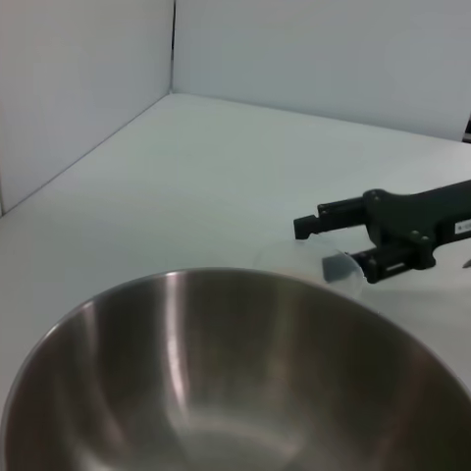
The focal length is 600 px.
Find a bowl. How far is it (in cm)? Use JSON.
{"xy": [237, 393], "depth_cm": 38.5}
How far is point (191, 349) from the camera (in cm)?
38.1
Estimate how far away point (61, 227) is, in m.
0.57
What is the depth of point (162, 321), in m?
0.37
